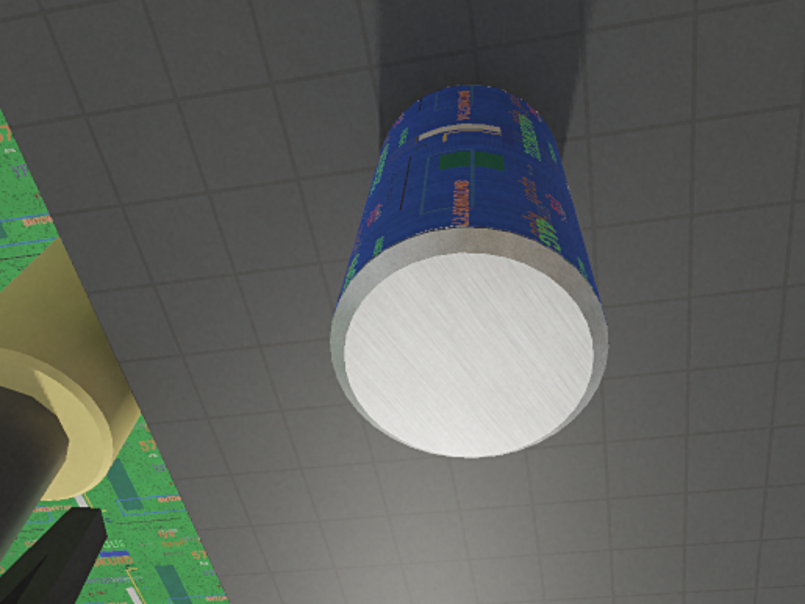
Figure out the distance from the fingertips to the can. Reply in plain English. Measured at the fingertips, my distance to the can is 8.5 centimetres.
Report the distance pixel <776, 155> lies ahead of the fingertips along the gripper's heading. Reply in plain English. The along-axis distance from the fingertips to pixel <776, 155> works out to 20.4 centimetres.
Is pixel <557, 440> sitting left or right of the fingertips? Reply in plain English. Horizontally, pixel <557, 440> is offset from the gripper to the right.
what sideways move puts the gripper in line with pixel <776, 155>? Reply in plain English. The horizontal offset in the image from the tool tip to pixel <776, 155> is 11.0 centimetres to the right.
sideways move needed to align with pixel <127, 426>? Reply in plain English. The arm's lateral step to align the jaws with pixel <127, 426> is 15.4 centimetres to the left.
